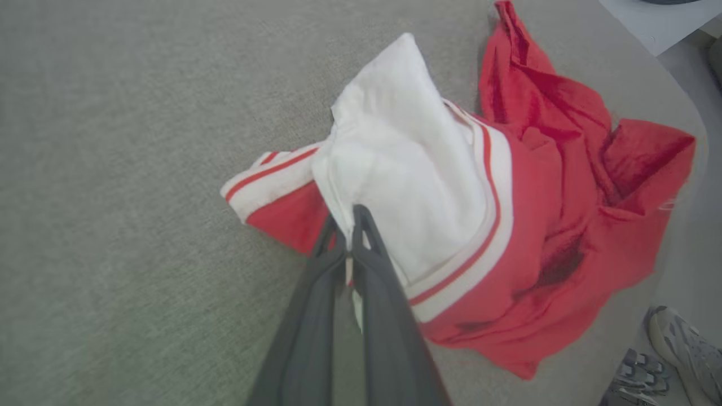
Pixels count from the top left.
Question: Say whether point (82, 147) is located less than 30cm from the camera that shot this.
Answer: yes

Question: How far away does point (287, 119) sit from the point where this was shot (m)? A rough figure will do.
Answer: Looks like 0.17m.

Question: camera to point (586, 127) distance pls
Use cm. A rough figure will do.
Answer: 19cm from the camera.

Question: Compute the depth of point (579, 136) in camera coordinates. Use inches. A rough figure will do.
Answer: It's roughly 7in from the lens.

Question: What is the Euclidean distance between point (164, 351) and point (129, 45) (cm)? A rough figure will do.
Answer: My estimate is 18cm.

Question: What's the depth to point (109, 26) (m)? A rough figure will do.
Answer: Point (109, 26) sits about 0.17m away.

